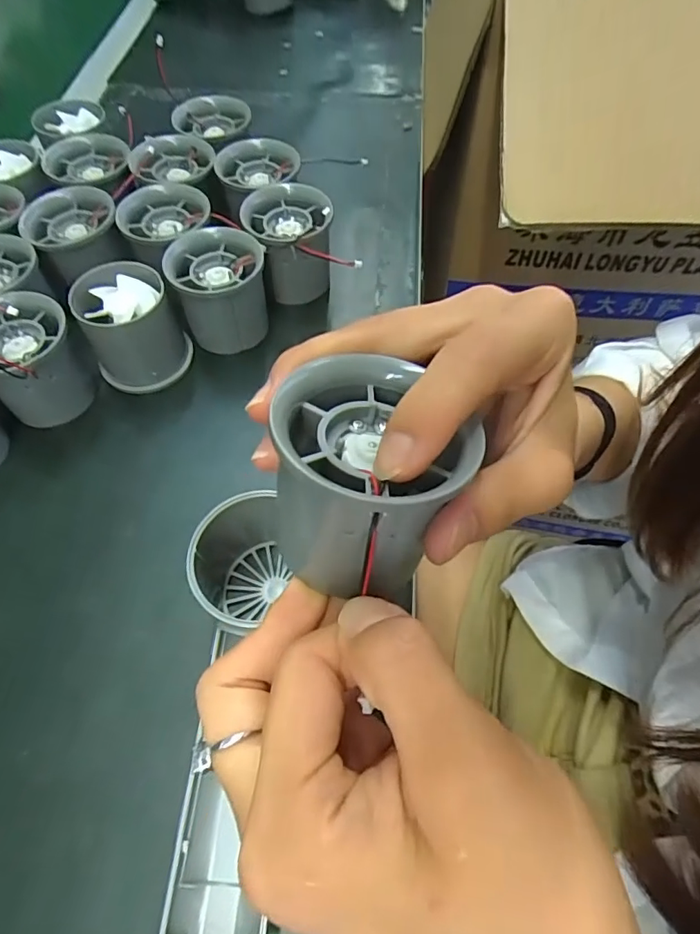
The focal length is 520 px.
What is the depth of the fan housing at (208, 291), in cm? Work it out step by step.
Opposite edges: (217, 226), (217, 355)
Real size ≈ 7.8 cm
Size in the image = 355 - 226 = 129 px
Distance from the camera = focal length × real size / size in the image = 520 × 7.8 / 129 = 31.4 cm
